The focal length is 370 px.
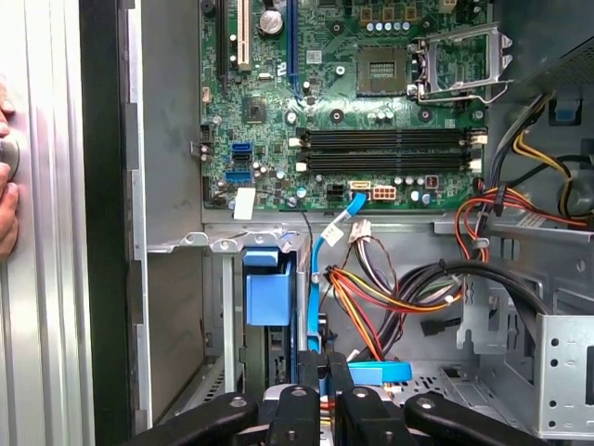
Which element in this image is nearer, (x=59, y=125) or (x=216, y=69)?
(x=216, y=69)

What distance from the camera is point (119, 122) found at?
0.17 meters

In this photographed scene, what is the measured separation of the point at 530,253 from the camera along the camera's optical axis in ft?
0.80

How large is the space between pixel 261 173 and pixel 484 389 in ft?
0.87

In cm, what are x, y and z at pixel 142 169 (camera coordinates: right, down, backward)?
(-7.6, -2.8, -17.8)

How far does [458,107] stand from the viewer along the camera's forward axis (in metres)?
0.31

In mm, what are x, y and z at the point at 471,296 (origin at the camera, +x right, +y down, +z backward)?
(132, 52, -277)

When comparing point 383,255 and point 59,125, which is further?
point 59,125

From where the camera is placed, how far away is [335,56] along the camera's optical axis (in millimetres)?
316

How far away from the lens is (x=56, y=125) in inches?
13.98

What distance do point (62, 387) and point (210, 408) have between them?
1.186 feet

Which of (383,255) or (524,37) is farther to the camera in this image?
(383,255)

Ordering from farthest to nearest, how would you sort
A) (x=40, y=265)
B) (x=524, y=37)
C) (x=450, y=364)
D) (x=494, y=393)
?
(x=40, y=265)
(x=450, y=364)
(x=494, y=393)
(x=524, y=37)

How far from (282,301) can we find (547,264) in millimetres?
167

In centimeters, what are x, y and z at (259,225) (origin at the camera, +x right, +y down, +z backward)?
(-3.5, -0.2, -33.8)

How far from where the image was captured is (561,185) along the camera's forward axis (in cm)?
31.6

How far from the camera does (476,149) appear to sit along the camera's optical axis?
298mm

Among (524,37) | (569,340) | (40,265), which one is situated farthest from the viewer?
(40,265)

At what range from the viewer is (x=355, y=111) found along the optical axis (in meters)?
0.32

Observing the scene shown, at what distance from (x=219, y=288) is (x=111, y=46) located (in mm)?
229

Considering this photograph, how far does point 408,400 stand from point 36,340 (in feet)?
1.31

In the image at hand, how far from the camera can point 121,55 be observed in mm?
172

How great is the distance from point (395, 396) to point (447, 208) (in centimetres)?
16.4
